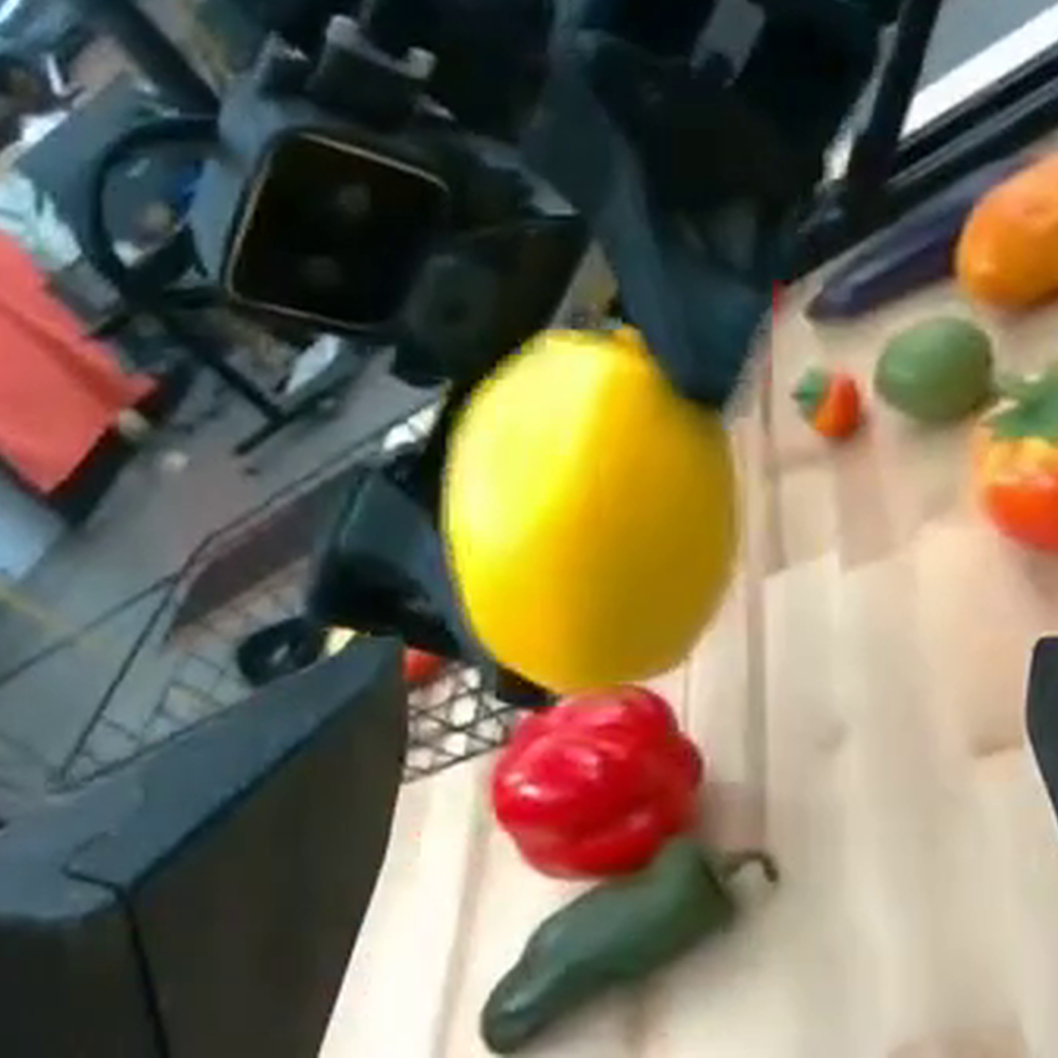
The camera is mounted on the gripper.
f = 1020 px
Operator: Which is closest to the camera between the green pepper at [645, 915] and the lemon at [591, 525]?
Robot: It's the lemon.
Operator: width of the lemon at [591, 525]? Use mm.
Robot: About 50 millimeters across.
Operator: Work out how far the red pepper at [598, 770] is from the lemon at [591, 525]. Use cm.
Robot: 26.7 centimeters or so.
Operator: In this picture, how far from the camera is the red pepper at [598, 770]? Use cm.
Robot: The red pepper at [598, 770] sits about 40.6 centimeters away.
